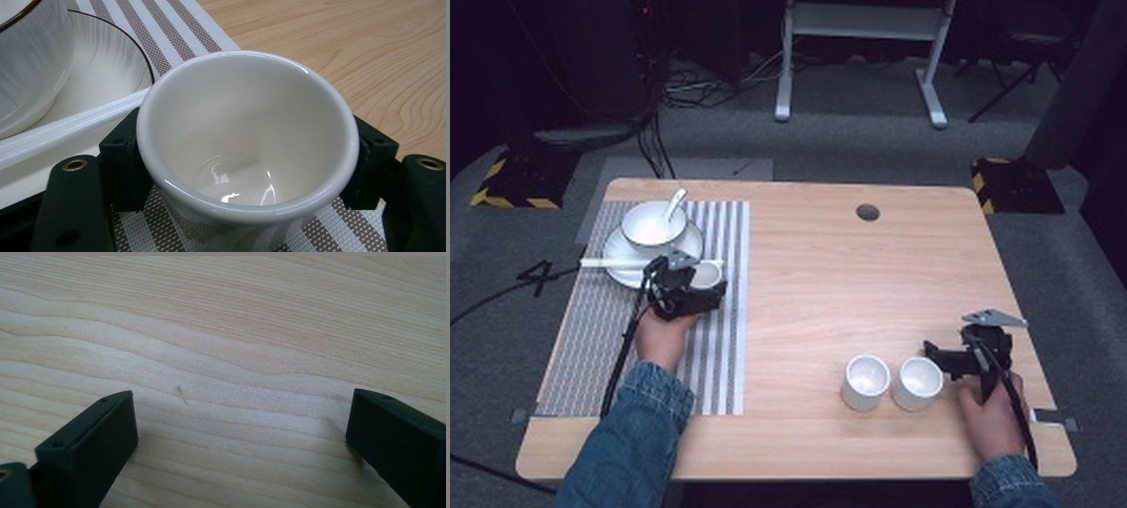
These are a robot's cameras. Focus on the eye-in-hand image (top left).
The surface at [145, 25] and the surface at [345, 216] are 21.4 centimeters apart.
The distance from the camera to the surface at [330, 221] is 12.2 centimeters.
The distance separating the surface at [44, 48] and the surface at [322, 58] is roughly 19.1 centimeters.
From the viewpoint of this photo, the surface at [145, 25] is 20.7 centimeters away.
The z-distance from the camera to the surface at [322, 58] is 19.4 centimeters.
